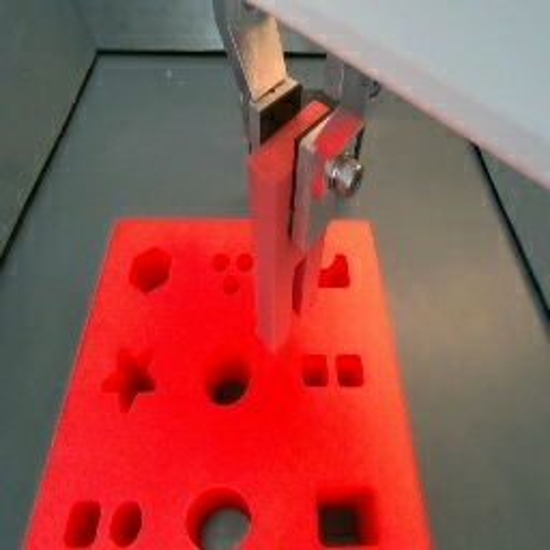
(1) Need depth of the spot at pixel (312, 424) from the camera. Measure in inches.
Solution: 8.7
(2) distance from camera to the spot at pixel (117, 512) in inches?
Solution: 7.7
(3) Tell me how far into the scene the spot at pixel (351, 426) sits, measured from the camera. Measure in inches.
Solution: 8.7
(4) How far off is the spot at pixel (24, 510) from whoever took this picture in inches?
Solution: 9.4
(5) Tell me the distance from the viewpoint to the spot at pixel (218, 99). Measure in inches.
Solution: 19.0
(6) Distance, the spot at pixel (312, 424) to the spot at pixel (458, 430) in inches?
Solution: 5.4
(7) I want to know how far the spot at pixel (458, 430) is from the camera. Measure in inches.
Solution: 10.7
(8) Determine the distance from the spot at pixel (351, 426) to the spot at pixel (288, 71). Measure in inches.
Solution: 16.9
